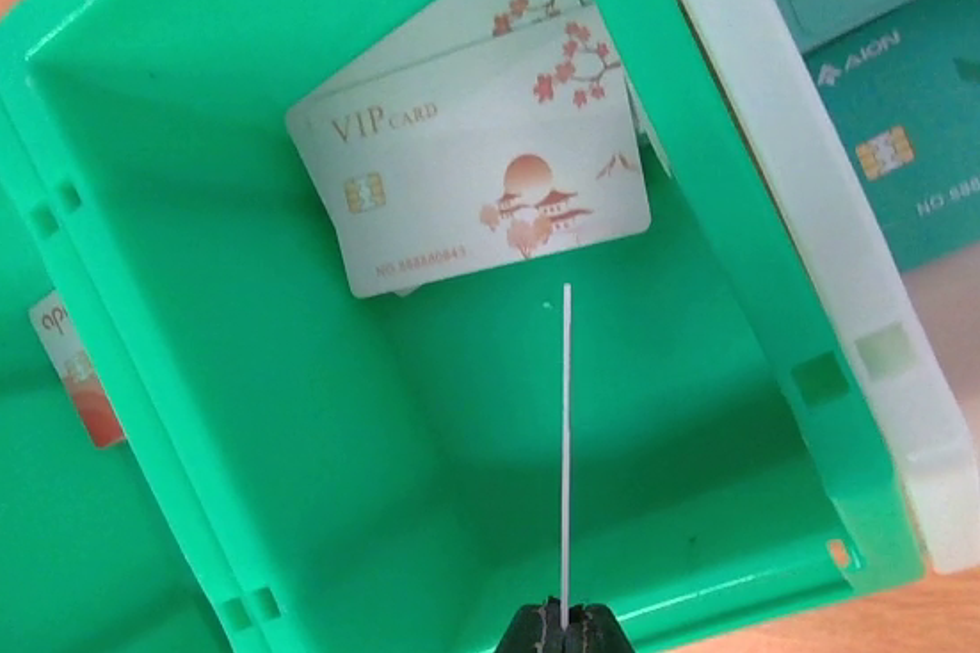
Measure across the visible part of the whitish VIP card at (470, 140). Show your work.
Real span ≈ 5.4 cm
Opposite edges: (443, 58), (512, 262)
Apparent span = √((512 - 443)² + (262 - 58)²) = 215 px
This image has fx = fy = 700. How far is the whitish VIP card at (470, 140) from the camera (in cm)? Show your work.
Distance = focal length × real span / apparent span = 700 × 5.4 / 215 = 17.6 cm
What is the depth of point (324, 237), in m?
0.20
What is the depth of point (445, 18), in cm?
17.3
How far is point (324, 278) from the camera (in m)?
0.19
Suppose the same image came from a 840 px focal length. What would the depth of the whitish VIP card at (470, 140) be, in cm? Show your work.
Distance = focal length × real span / apparent span = 840 × 5.4 / 215 = 21.1 cm
